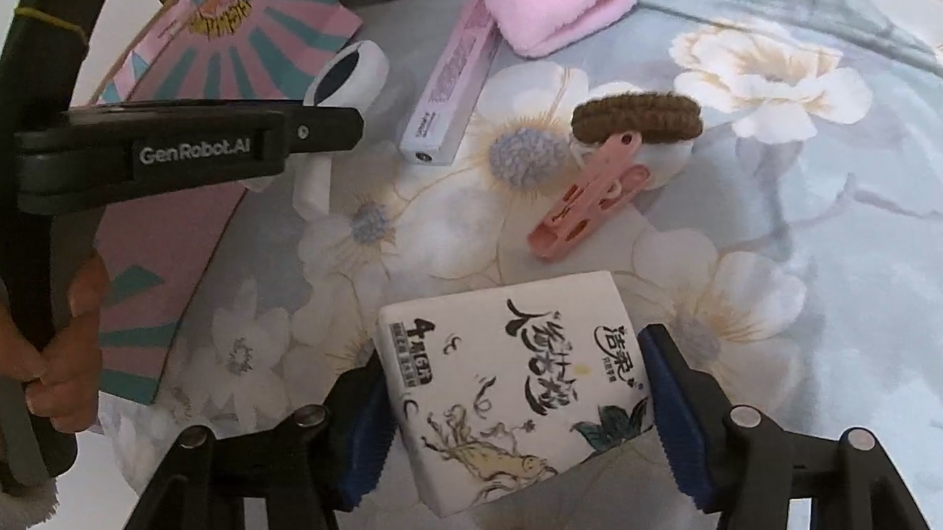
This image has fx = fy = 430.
Query: If the pink pack near (252,26) got shoved away from the pink clip near (611,180), would it move to the right from the camera's view?
A: no
B: yes
Result: A
Query: To slide the pink pack near (252,26) toward the centre of the photo, which side of it should I push, right or left?
A: right
B: left
Result: B
